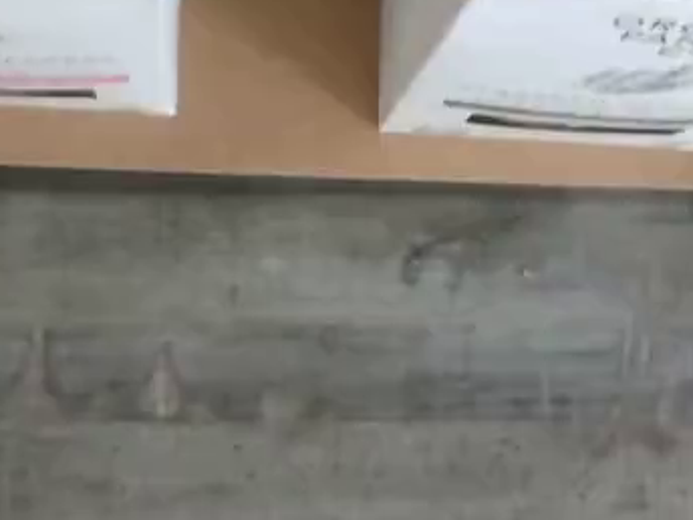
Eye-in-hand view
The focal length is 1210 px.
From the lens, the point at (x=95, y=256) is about 49.8 centimeters away.
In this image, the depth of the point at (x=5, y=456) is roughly 48.5 centimeters.
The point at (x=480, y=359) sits 51.3 centimeters from the camera.
